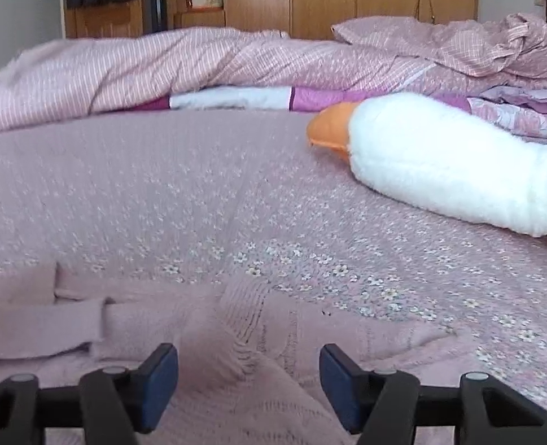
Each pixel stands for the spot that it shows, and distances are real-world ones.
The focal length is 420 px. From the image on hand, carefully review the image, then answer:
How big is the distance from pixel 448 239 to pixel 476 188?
0.206 ft

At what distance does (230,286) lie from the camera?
0.319 m

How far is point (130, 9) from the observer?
265.1cm

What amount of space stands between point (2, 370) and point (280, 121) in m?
0.691

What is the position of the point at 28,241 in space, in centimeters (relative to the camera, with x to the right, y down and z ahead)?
(-25.3, 1.6, 38.4)

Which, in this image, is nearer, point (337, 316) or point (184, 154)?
point (337, 316)

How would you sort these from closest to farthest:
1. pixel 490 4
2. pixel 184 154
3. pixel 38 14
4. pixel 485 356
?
pixel 485 356 < pixel 184 154 < pixel 490 4 < pixel 38 14

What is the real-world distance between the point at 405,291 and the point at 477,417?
25.3 cm

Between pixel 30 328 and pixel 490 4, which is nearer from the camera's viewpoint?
pixel 30 328

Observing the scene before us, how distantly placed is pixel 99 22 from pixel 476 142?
317.8 cm

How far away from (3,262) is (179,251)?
17.8 cm

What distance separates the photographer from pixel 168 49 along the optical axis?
917 millimetres

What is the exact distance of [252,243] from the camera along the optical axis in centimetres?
38.0

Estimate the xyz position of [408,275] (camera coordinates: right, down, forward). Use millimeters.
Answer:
(113, 42, 337)

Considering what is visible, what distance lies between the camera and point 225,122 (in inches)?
31.13

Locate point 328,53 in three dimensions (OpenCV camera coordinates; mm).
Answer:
(133, -398, 936)

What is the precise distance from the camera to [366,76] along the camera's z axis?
0.949m

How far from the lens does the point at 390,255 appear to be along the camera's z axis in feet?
1.200

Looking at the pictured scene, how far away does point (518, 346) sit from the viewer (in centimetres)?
26.0

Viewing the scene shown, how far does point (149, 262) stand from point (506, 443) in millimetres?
332

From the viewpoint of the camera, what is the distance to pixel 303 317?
0.287 m

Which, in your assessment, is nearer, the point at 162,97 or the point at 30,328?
the point at 30,328

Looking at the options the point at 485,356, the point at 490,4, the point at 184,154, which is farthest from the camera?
the point at 490,4
